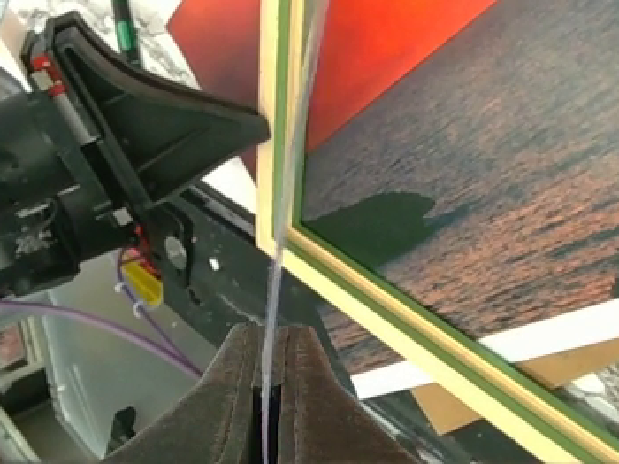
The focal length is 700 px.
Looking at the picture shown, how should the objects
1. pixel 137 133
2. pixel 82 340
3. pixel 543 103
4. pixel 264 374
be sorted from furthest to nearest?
pixel 82 340 > pixel 137 133 > pixel 543 103 > pixel 264 374

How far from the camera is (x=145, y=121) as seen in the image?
14.68 inches

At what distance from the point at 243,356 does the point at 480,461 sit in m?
0.32

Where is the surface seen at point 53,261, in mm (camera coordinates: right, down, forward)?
(-201, 23, 544)

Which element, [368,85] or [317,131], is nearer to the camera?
[368,85]

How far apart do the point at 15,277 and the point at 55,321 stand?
0.44 meters

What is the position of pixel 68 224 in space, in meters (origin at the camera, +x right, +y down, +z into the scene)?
(-0.200, -0.007, 0.574)

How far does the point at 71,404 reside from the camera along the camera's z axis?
1.01m

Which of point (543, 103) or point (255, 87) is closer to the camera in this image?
point (543, 103)

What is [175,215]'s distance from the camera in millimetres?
564

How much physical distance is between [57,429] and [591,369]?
2787 millimetres

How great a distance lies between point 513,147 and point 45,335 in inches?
33.86

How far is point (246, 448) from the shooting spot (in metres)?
0.08

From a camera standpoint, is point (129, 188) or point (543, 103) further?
point (129, 188)

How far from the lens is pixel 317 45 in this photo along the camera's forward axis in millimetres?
378

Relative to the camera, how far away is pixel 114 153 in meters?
0.36

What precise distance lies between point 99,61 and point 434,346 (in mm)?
230

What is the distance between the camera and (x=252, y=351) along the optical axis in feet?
0.39

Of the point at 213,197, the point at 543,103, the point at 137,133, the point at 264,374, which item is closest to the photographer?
the point at 264,374

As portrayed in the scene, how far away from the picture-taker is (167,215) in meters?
0.57

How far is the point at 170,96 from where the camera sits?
0.38 metres

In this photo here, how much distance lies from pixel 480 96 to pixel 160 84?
6.88 inches

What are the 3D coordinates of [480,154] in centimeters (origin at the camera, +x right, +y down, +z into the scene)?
(7.9, -3.6, 32.2)
